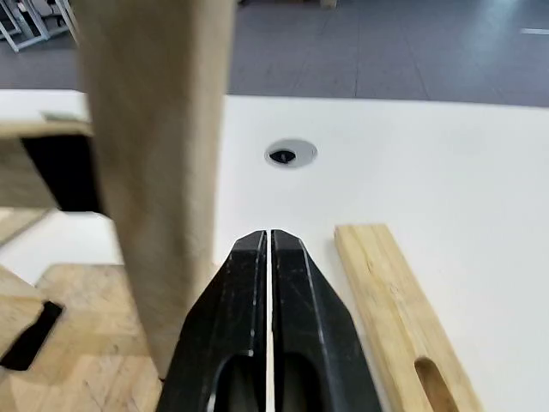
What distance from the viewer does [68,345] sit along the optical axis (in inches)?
5.79

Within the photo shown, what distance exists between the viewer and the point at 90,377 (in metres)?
0.135

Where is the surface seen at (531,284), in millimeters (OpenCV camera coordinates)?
(177, 42, 176)

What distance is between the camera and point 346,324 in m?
0.062

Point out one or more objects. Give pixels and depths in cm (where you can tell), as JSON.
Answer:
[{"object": "loose leg", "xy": [395, 292], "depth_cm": 15.7}, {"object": "bar", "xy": [16, 167]}]

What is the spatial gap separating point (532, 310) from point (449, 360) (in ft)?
0.281

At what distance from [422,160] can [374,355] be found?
20.8 centimetres

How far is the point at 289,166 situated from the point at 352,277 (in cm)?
14.6

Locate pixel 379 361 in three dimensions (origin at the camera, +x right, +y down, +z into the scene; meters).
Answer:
(0.057, 0.073, 0.137)

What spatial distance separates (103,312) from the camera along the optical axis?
0.159 m

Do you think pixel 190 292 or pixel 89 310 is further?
pixel 89 310

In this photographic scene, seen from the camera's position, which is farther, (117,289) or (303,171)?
(303,171)

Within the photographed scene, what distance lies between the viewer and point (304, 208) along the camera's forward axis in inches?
9.32

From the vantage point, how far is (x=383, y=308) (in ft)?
0.497

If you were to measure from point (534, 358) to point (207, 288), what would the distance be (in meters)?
0.196

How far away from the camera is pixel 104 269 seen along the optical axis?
0.180m

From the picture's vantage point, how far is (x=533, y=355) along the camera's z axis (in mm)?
148

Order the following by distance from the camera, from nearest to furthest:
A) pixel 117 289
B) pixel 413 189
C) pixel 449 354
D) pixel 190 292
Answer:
pixel 190 292 → pixel 449 354 → pixel 117 289 → pixel 413 189
